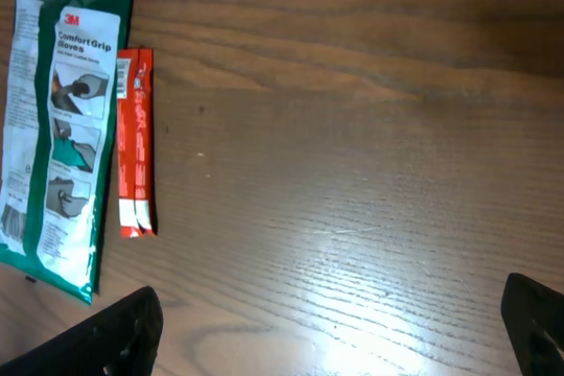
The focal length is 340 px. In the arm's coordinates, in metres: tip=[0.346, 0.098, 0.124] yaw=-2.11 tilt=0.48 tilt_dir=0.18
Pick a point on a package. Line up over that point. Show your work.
Package: at (69, 37)
Going straight down, the gripper lands at: (390, 226)
Error right in the picture ≈ -0.269 m
Error up in the picture ≈ 0.146 m
Picture right, in the arm's axes = (cos(yaw), sin(yaw)) = (cos(-2.11), sin(-2.11)) = (-0.513, -0.858)
Picture up, in the arm's axes = (-sin(yaw), cos(yaw)) = (0.858, -0.513)
Move = error right * picture right + error up * picture up = -0.269 * (-0.513, -0.858) + 0.146 * (0.858, -0.513) = (0.263, 0.156) m
New position = tip + move = (0.346, 0.098) + (0.263, 0.156) = (0.609, 0.254) m
Distance to move = sqrt(0.263^2 + 0.156^2) = 0.306 m
Already lined up (within 0.02 m)? 0.306 >= 0.02, so no
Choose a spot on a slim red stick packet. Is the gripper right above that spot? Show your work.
Slim red stick packet: at (134, 59)
Going straight down, the gripper lands at: (390, 226)
Error right in the picture ≈ -0.207 m
Error up in the picture ≈ 0.123 m
Picture right, in the arm's axes = (cos(yaw), sin(yaw)) = (cos(-2.11), sin(-2.11)) = (-0.513, -0.858)
Picture up, in the arm's axes = (-sin(yaw), cos(yaw)) = (0.858, -0.513)
Move = error right * picture right + error up * picture up = -0.207 * (-0.513, -0.858) + 0.123 * (0.858, -0.513) = (0.212, 0.115) m
New position = tip + move = (0.346, 0.098) + (0.212, 0.115) = (0.558, 0.213) m
Distance to move = sqrt(0.212^2 + 0.115^2) = 0.241 m
Lined up (within 0.02 m)? 0.241 >= 0.02, so no
